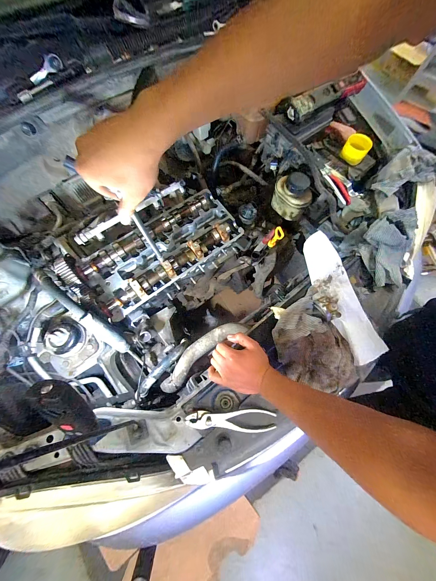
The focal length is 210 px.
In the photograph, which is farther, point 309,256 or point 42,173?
point 42,173

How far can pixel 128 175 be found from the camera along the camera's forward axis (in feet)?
0.86

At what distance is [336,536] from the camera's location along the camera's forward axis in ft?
3.50

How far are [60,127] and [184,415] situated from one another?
2.627 feet

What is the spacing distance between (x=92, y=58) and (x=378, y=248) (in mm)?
887

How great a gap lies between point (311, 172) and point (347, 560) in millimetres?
1788

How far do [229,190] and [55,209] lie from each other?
63.2 cm

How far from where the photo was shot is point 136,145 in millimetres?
240

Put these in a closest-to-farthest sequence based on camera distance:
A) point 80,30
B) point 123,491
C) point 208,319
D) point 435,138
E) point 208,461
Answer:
point 123,491, point 208,461, point 80,30, point 208,319, point 435,138

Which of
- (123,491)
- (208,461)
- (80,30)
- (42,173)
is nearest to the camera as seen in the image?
(123,491)

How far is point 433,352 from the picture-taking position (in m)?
0.51

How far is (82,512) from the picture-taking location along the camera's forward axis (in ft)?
1.21

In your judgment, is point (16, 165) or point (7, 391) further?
point (16, 165)

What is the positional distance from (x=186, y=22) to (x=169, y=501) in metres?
1.23

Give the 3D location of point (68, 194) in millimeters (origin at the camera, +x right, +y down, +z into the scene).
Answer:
(-525, -338, 745)

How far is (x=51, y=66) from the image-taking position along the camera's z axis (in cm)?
49.6

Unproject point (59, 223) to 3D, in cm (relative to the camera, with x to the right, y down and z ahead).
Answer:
(-53.5, -22.6, 71.4)

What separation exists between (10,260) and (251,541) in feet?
4.97

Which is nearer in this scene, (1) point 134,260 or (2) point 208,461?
(2) point 208,461

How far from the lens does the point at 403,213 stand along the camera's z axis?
56.5 centimetres

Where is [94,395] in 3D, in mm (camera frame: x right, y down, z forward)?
(-364, 312, 626)

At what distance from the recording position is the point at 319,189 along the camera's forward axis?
61.3 centimetres

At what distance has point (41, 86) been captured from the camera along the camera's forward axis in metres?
0.49
